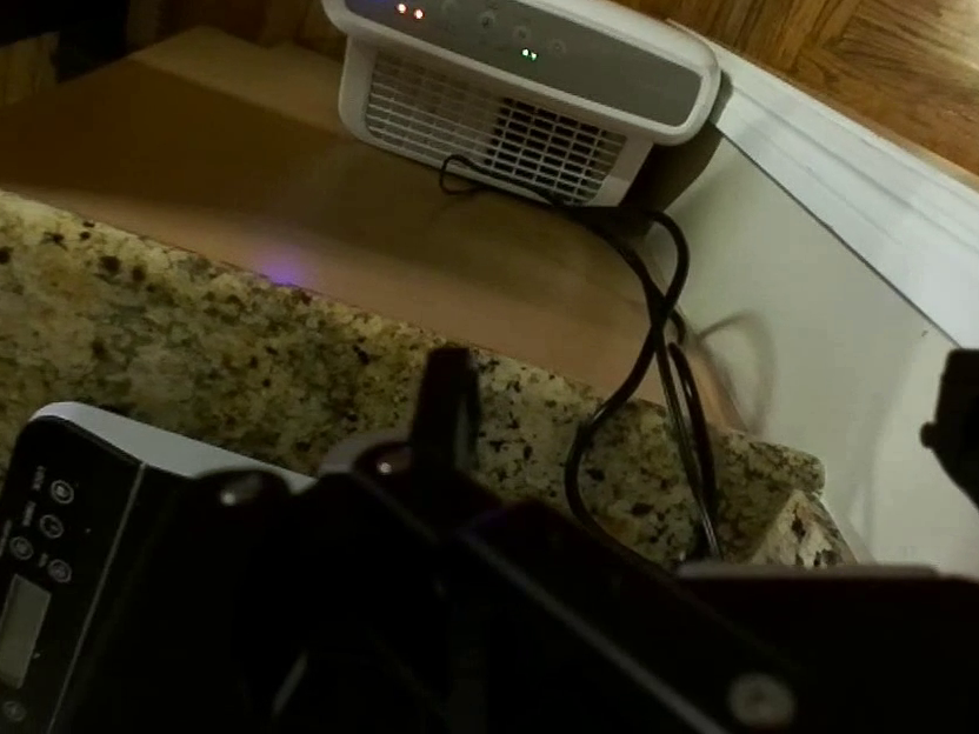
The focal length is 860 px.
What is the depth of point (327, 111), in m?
1.136
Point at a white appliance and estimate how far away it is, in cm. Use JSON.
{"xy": [511, 73], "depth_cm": 91.9}
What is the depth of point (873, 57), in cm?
149.6
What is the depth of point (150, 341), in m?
0.485
